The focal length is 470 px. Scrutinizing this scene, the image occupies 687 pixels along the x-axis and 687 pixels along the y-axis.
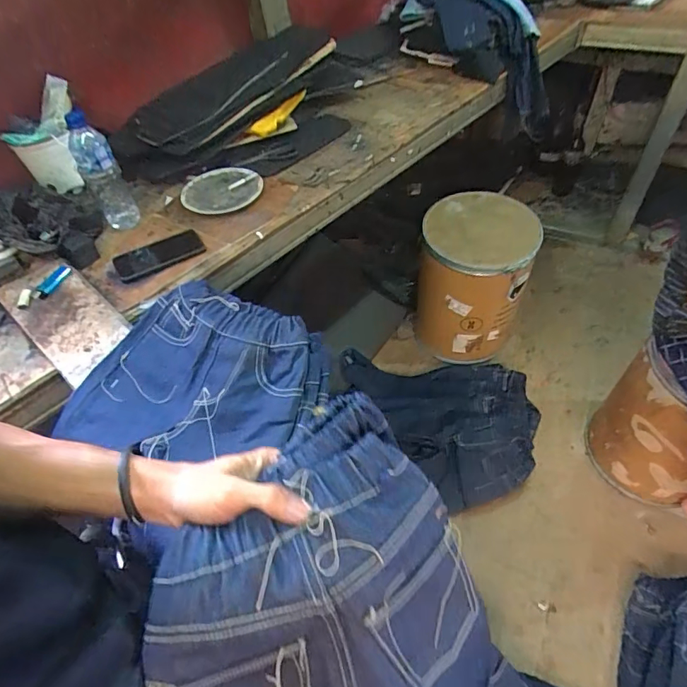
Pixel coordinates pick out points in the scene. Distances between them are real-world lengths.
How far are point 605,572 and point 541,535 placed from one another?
0.573 feet

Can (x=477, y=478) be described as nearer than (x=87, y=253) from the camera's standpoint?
No

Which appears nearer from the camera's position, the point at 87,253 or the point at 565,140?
the point at 87,253

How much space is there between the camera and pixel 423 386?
162.5cm

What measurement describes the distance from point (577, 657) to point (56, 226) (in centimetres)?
152.5

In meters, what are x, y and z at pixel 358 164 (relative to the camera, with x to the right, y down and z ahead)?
(0.034, -0.404, 1.065)

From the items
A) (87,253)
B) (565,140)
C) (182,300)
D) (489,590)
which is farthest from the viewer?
(565,140)

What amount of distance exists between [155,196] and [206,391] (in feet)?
2.01

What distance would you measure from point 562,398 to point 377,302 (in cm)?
72.9

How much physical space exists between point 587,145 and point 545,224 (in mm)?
386

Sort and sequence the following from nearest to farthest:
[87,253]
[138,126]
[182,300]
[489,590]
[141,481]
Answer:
1. [141,481]
2. [182,300]
3. [87,253]
4. [138,126]
5. [489,590]

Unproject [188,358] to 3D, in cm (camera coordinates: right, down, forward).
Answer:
(-20.7, 2.0, 63.1)

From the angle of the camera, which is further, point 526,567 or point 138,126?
point 526,567

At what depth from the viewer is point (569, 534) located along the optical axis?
1359 millimetres

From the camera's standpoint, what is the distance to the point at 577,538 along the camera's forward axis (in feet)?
4.42

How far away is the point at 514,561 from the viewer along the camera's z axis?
4.341 ft

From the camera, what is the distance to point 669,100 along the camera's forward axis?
1.58m

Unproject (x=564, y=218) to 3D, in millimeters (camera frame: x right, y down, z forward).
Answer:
(1006, -571, 2149)

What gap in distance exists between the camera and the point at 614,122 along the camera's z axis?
7.323 ft

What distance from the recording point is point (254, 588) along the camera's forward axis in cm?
34.5

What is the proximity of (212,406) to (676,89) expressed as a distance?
6.033 ft

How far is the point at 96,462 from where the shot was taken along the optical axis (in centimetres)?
39.4

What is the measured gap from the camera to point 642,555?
4.205ft
